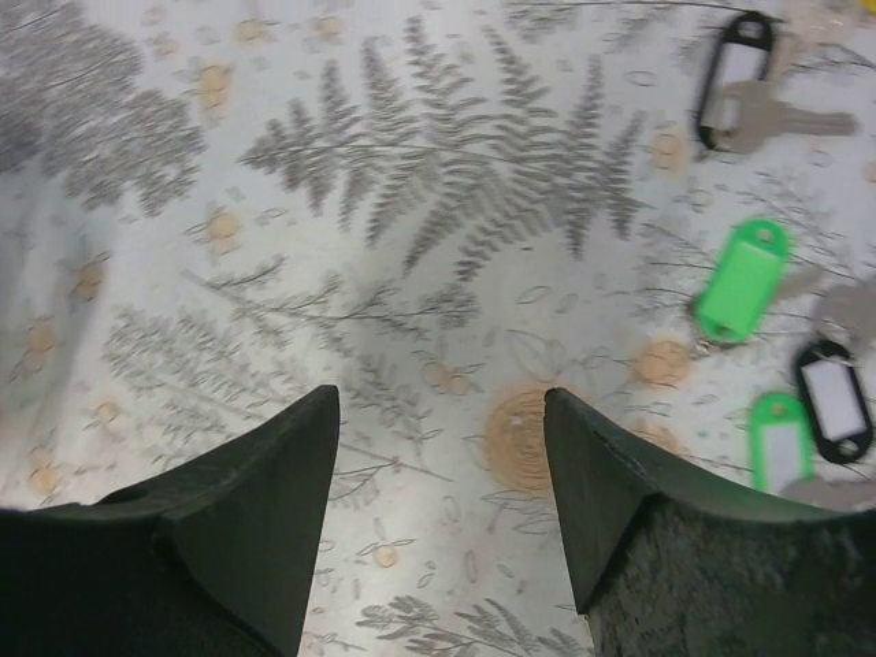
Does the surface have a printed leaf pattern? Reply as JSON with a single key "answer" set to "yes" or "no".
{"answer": "yes"}
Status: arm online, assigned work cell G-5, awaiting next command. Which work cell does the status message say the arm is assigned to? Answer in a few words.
Work cell G-5
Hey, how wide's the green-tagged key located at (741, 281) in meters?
0.024 m.
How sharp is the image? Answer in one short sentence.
The image is somewhat soft and blurry, especially towards the edges.
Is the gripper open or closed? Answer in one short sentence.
The gripper is open, with a gap between its two fingers.
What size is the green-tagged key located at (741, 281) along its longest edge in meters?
0.049 m.
